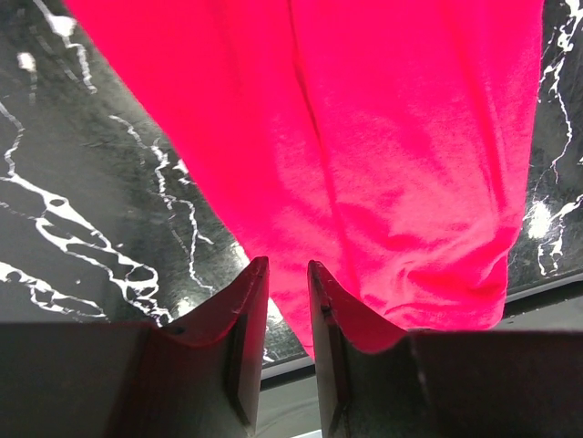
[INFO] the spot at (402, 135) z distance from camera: 17 centimeters.
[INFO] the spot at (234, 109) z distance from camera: 15 centimeters.
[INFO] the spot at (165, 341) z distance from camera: 4 centimeters.
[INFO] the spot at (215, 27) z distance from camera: 13 centimeters.
